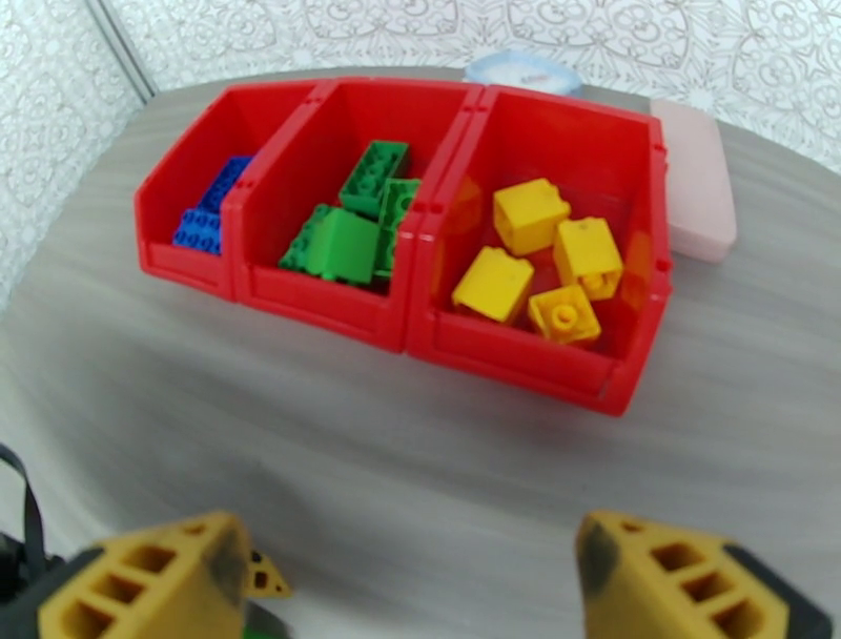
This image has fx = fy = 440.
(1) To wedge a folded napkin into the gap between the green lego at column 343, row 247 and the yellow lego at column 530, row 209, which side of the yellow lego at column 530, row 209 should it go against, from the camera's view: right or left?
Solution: Left
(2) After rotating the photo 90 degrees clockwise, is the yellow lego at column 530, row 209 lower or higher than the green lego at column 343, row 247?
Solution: Lower
